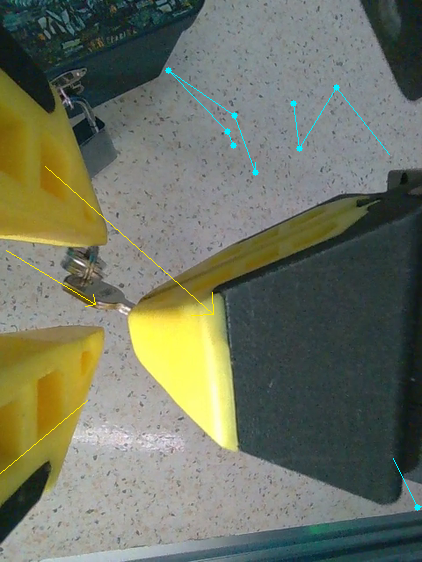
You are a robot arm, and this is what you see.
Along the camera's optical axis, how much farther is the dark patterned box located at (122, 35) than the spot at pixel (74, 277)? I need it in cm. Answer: About 5.1 cm.
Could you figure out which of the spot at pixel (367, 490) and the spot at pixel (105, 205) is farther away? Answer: The spot at pixel (105, 205) is further.
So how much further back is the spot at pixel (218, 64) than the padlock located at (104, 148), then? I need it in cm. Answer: 4.6 cm.
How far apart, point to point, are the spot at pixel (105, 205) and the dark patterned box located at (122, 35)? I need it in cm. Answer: It's about 10.0 cm.
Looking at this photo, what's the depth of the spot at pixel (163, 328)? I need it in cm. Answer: Its depth is about 7.5 cm.
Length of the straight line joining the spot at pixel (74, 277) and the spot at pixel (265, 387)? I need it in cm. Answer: The distance is about 7.1 cm.
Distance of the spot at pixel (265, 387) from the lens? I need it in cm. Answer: Its depth is about 6.4 cm.
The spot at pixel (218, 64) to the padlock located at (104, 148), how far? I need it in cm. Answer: Roughly 11.8 cm in a straight line.
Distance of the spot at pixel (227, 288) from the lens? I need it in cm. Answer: I'd say 6.1 cm.
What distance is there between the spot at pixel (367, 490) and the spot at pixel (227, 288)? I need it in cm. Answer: I'd say 4.8 cm.
